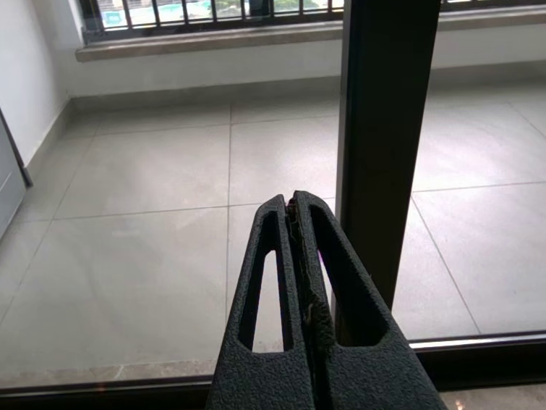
Which is nearer to us in this shot, point 388,60 or point 218,69?
Answer: point 388,60
Next: depth of point 280,103 minus depth of point 2,198. Give it in meters.
Answer: 0.77
Not the pixel distance, the real one: how far is point 348,148 from point 280,103 (meters)?
Answer: 1.54
Estimate how far point 218,69 lies from point 388,60 in the physical scene. Give it in meters.
Answer: 1.70
